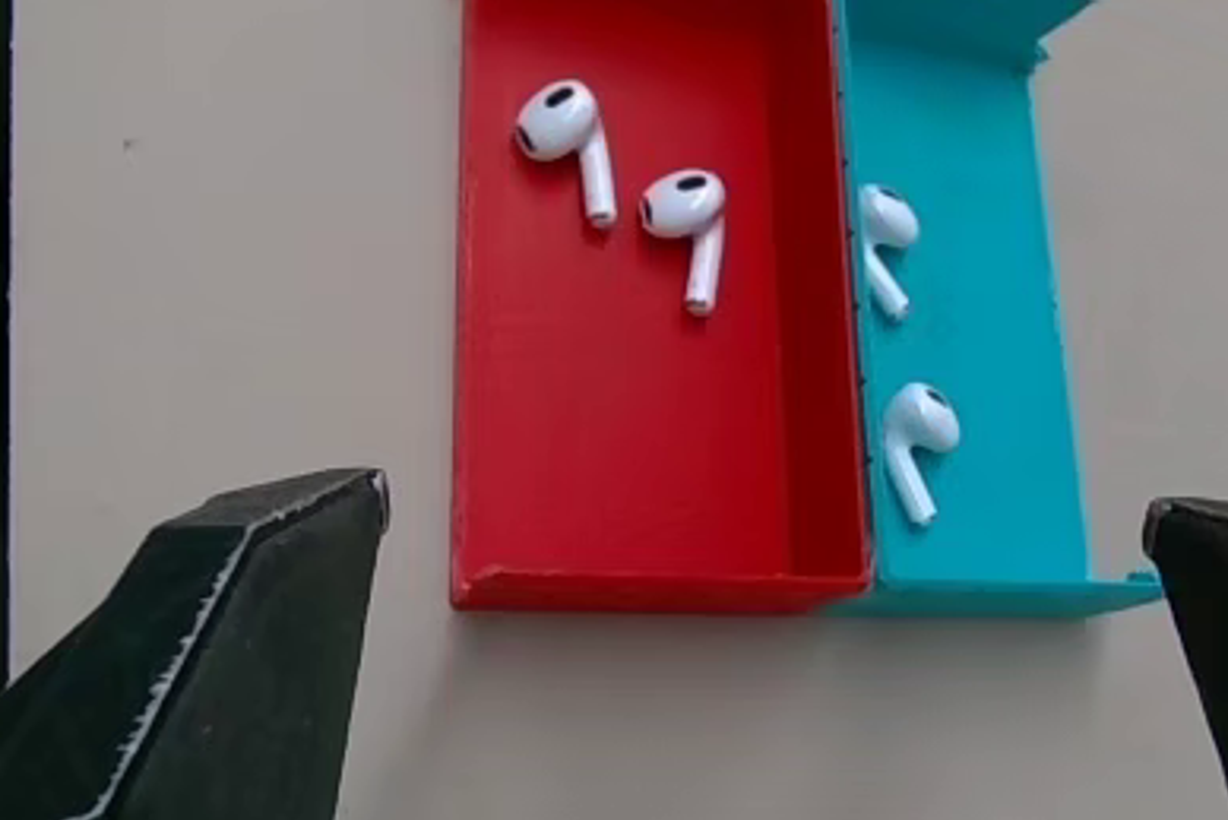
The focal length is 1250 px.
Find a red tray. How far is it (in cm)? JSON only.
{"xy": [653, 460], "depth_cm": 24.6}
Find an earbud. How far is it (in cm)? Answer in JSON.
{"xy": [561, 115], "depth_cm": 24.9}
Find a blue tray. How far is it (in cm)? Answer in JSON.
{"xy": [941, 42], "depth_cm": 29.9}
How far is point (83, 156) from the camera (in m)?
0.23
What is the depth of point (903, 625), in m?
0.25
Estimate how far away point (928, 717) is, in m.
0.25
